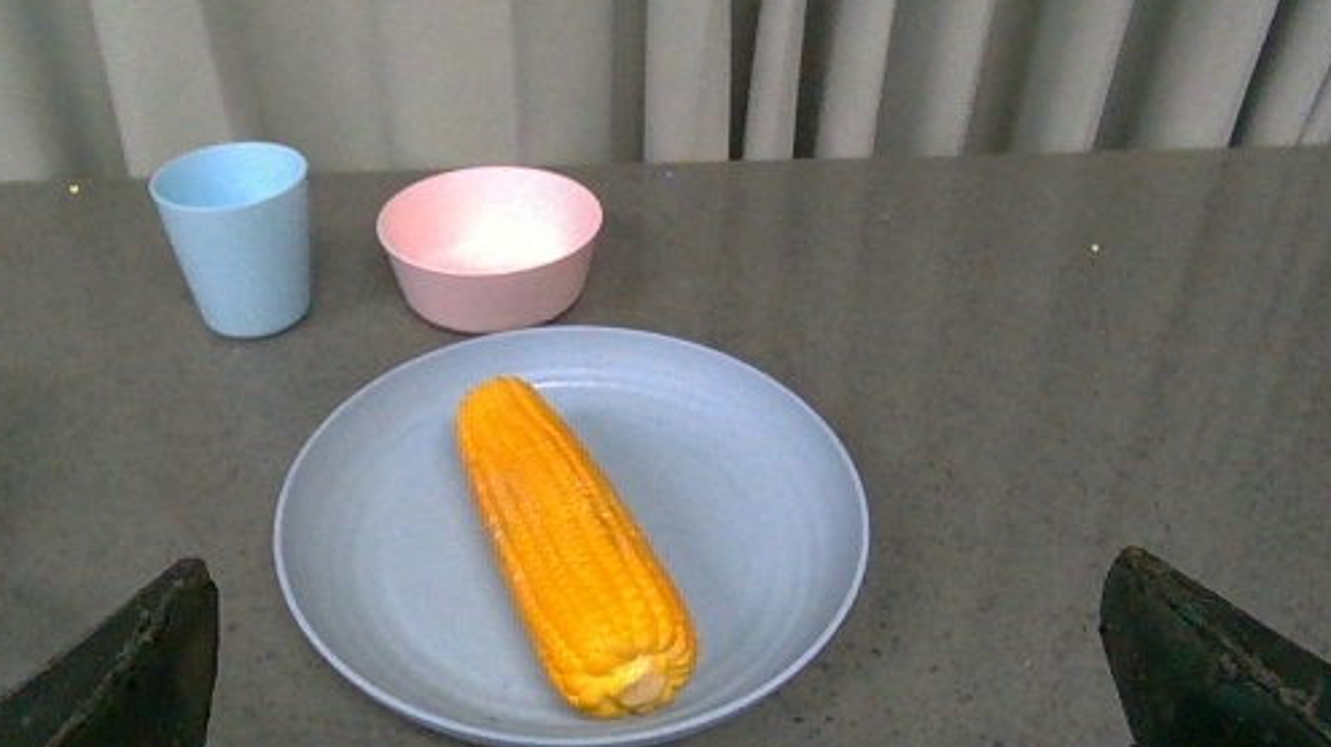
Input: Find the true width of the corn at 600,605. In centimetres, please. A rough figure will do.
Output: approximately 5 centimetres
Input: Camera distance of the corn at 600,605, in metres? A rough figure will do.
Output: approximately 0.35 metres
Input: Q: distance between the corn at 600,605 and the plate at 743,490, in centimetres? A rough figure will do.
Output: approximately 12 centimetres
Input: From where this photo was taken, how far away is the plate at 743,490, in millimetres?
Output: approximately 445 millimetres
